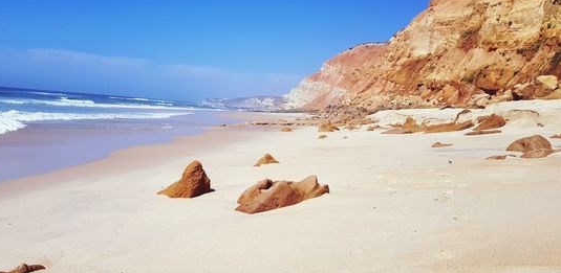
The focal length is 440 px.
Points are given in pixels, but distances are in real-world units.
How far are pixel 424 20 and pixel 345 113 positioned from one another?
1323 centimetres

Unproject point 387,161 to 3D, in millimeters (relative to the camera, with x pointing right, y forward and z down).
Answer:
(2066, 8625, 487)

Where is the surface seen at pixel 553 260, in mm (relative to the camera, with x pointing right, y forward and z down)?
(1733, 2854, 793)

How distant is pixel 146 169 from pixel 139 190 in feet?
8.94

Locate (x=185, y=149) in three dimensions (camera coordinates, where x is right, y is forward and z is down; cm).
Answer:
(-318, 1476, 42)

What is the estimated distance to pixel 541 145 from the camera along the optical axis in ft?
25.0

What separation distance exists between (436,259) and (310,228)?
139cm

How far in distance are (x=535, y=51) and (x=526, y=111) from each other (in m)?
16.5

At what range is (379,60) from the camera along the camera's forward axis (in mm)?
58585

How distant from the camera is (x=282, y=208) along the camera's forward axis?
209 inches

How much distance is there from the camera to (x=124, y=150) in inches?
546

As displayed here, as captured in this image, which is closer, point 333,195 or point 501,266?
point 501,266

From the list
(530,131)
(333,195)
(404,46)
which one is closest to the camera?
(333,195)

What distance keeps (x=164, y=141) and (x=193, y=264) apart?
46.6 feet

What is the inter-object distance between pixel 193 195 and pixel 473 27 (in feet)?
117

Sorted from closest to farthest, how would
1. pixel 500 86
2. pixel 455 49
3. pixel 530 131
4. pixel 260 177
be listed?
pixel 260 177, pixel 530 131, pixel 500 86, pixel 455 49

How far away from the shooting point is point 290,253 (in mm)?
3597

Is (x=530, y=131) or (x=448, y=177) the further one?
(x=530, y=131)

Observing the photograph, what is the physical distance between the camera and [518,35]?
2821 cm

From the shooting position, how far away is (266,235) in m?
4.14

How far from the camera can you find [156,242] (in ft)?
14.2

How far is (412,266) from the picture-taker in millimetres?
3031

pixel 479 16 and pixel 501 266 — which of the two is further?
pixel 479 16
